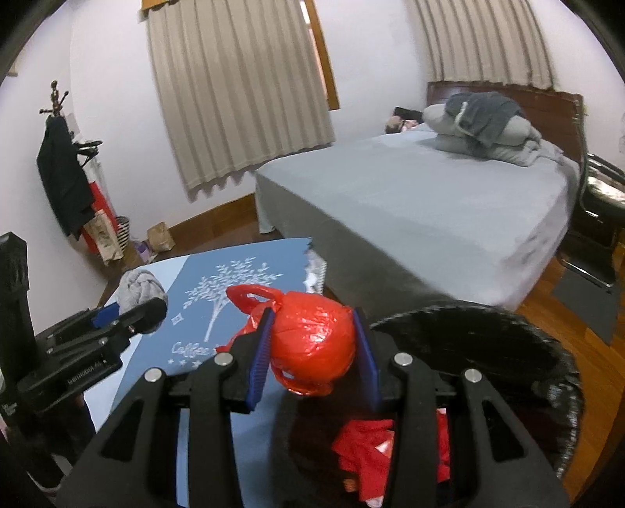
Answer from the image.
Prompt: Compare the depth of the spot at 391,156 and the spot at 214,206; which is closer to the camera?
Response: The spot at 391,156.

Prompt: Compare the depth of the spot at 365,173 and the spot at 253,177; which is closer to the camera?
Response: The spot at 365,173.

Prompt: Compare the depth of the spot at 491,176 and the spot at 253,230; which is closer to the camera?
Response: The spot at 491,176.

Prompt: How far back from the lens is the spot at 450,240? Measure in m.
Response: Approx. 0.48 m.

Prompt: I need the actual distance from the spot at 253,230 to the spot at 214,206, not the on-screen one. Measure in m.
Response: Approx. 0.57 m.

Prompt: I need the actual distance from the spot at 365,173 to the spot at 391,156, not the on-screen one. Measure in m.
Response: Approx. 0.36 m.

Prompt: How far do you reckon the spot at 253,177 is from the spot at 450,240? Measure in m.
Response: Approx. 2.05 m.

